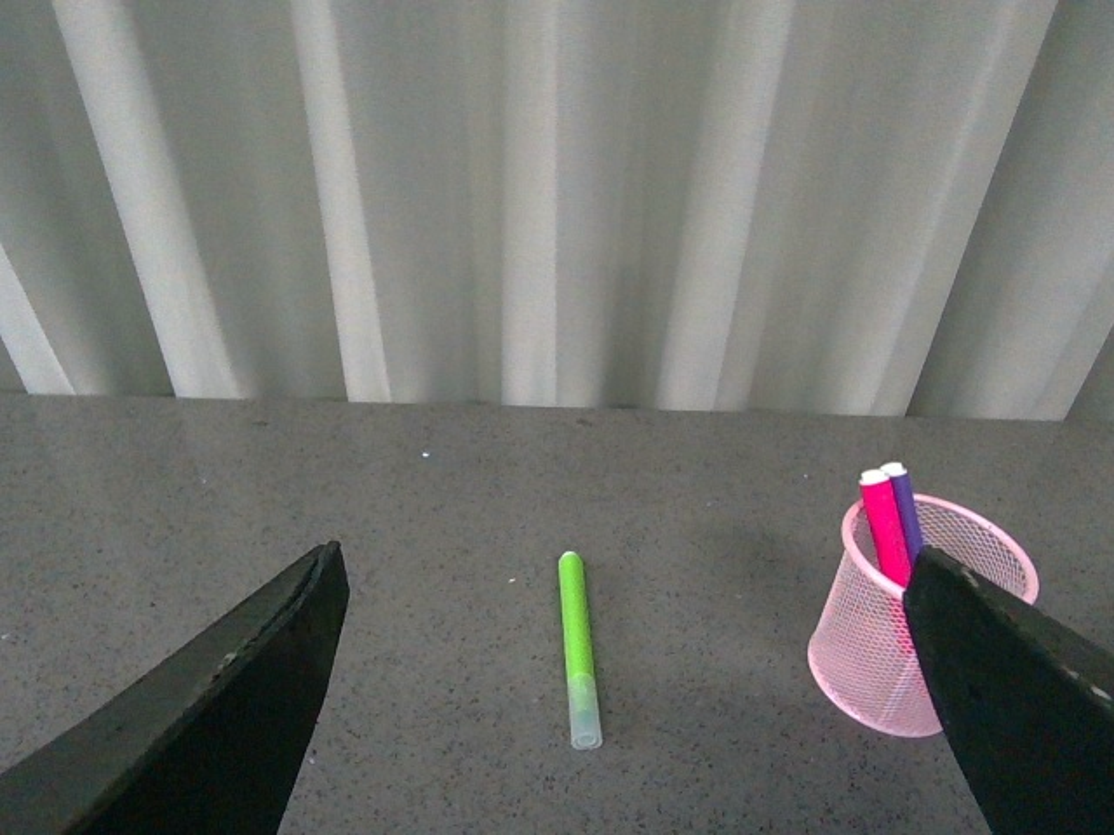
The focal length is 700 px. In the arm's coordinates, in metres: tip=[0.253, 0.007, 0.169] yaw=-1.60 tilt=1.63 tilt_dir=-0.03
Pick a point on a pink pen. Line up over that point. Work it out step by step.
Pink pen: pixel (883, 517)
Going straight down, the gripper lands: below the picture
Gap right in the picture ≈ 0.156 m
Gap up in the picture ≈ 0.204 m
Picture right, in the arm's axes = (cos(yaw), sin(yaw)) = (cos(-1.60), sin(-1.60)) = (-0.029, -1.000)
Picture up, in the arm's axes = (-sin(yaw), cos(yaw)) = (1.000, -0.029)
Move = gap right × picture right + gap up × picture up = 0.156 × (-0.029, -1.000) + 0.204 × (1.000, -0.029) = (0.199, -0.162) m
Goal = tip + move = (0.253, 0.007) + (0.199, -0.162) = (0.452, -0.155) m
Distance to move = √(0.199² + (-0.162)²) = 0.257 m
Already lined up (within 0.02 m)? 0.257 ≥ 0.02, so no
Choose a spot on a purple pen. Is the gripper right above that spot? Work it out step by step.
Purple pen: pixel (899, 477)
Going straight down, the gripper lands: below the picture
Gap right in the picture ≈ 0.159 m
Gap up in the picture ≈ 0.205 m
Picture right, in the arm's axes = (cos(yaw), sin(yaw)) = (cos(-1.60), sin(-1.60)) = (-0.029, -1.000)
Picture up, in the arm's axes = (-sin(yaw), cos(yaw)) = (1.000, -0.029)
Move = gap right × picture right + gap up × picture up = 0.159 × (-0.029, -1.000) + 0.205 × (1.000, -0.029) = (0.200, -0.165) m
Goal = tip + move = (0.253, 0.007) + (0.200, -0.165) = (0.453, -0.158) m
Distance to move = √(0.200² + (-0.165)²) = 0.259 m
Lined up (within 0.02 m)? 0.259 ≥ 0.02, so no
